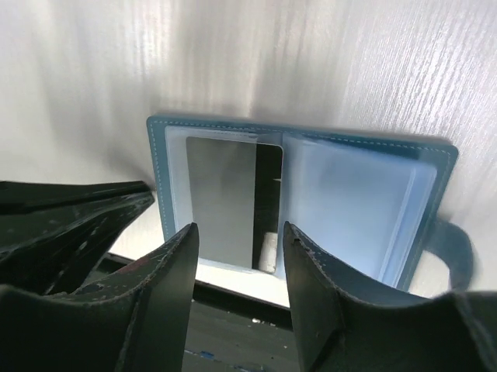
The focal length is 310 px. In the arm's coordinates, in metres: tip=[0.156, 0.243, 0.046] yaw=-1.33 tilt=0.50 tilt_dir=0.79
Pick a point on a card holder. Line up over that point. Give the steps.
Card holder: at (361, 193)
Where the gripper would land: (256, 200)
Error right in the image ≈ 0.056 m
Error up in the image ≈ 0.011 m
Image right, in the arm's axes = (cos(yaw), sin(yaw)) = (cos(-1.33), sin(-1.33)) = (0.238, -0.971)
Image up, in the arm's axes = (-sin(yaw), cos(yaw)) = (0.971, 0.238)
Move = error right × image right + error up × image up = 0.056 × (0.238, -0.971) + 0.011 × (0.971, 0.238) = (0.024, -0.052) m
New position = tip + move = (0.156, 0.243) + (0.024, -0.052) = (0.180, 0.191) m
Distance to move = √(0.024² + (-0.052)²) = 0.057 m
Lined up to begin with (within 0.02 m)? 0.057 ≥ 0.02, so no
